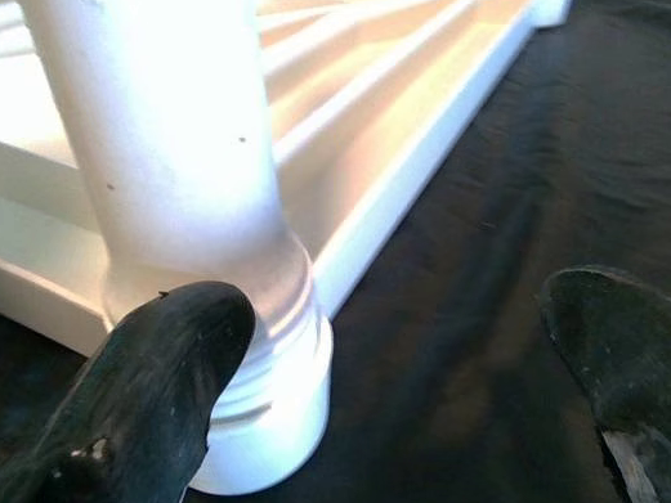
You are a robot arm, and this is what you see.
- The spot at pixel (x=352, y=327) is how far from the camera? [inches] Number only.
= 7.4
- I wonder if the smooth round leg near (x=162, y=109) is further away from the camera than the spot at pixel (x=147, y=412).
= yes
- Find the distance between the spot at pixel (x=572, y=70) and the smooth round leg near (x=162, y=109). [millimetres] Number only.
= 368
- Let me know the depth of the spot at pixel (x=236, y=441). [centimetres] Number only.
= 12.2
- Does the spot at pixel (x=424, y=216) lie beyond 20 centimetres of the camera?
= yes
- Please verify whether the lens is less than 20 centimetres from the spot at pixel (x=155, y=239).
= yes
